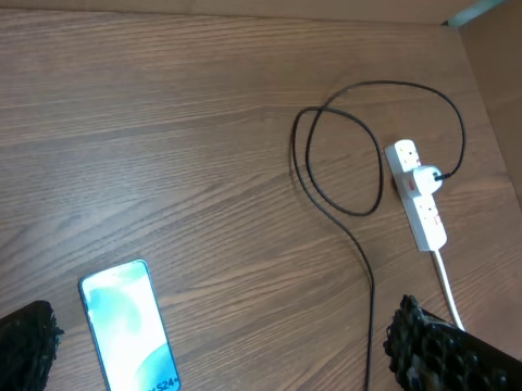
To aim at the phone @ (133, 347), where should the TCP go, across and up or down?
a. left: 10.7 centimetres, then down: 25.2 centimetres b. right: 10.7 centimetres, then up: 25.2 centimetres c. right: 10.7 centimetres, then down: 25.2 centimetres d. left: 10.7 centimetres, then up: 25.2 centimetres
a
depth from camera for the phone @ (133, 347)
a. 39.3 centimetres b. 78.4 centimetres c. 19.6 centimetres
a
